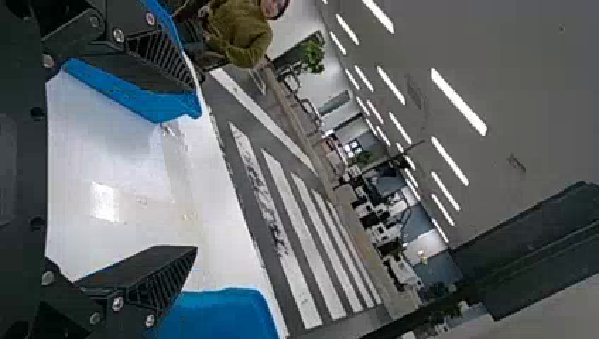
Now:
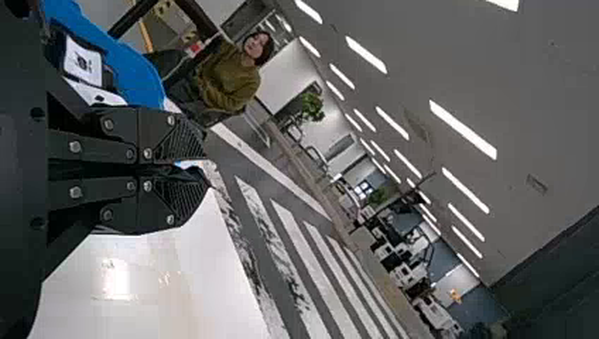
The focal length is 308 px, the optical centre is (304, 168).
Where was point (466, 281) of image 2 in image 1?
[436, 245]
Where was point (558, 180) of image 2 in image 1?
[537, 162]
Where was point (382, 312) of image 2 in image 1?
[353, 264]
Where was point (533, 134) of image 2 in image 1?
[523, 116]
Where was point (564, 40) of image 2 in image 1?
[573, 25]
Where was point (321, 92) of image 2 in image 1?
[323, 43]
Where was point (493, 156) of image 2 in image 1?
[483, 132]
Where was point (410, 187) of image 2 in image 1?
[398, 151]
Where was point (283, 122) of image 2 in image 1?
[280, 70]
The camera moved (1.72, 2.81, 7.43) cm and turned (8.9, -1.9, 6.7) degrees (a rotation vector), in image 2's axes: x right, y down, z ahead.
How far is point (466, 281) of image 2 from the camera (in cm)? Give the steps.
Same point in image 1: (436, 245)
Lens distortion: small
Without the rotation = (436, 245) rotated by (-8.9, 1.9, -6.7) degrees = (467, 282)
Parallax in x = 467 - 466 = 1 px, too small to triangulate
Estimated depth: about 897.5 cm
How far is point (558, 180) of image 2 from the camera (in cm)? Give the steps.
Same point in image 1: (537, 162)
Lens distortion: small
Without the rotation = (537, 162) rotated by (-8.9, 1.9, -6.7) degrees = (554, 182)
Parallax in x = 554 - 558 = -4 px, too small to triangulate
Estimated depth: about 328.5 cm
